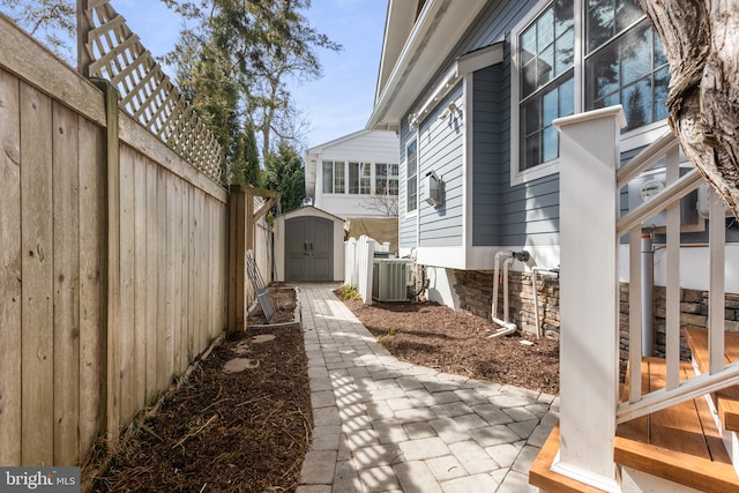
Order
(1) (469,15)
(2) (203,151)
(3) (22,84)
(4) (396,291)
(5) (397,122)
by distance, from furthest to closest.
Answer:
1. (5) (397,122)
2. (4) (396,291)
3. (1) (469,15)
4. (2) (203,151)
5. (3) (22,84)

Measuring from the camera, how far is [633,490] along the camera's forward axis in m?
1.37

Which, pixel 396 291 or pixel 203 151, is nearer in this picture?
pixel 203 151

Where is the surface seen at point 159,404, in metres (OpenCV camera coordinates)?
(-1.39, 1.05, 2.39)

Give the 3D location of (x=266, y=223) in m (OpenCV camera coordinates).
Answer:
(-2.79, -0.62, 9.72)

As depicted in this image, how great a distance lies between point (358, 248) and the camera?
7.89 m

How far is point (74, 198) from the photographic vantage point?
5.04 ft

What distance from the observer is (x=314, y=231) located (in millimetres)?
11508

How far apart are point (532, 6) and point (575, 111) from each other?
1572 mm

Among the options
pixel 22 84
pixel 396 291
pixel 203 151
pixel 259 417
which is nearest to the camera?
pixel 22 84

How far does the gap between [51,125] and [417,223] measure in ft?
20.4

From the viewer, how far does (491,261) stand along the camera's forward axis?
4.82 meters

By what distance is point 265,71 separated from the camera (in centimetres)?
1223

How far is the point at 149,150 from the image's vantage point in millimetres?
2211

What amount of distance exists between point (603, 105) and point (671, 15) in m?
3.13

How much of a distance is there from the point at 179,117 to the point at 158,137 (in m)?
0.49

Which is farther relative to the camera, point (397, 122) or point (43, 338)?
point (397, 122)

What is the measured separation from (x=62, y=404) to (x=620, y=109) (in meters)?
2.51

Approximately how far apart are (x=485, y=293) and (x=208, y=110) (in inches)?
253

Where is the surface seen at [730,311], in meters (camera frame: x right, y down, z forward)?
(2.46, 0.44, 2.45)

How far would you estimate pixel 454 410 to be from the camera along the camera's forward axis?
250 centimetres

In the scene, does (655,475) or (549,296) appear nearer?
(655,475)

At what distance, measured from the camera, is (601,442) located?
145 cm
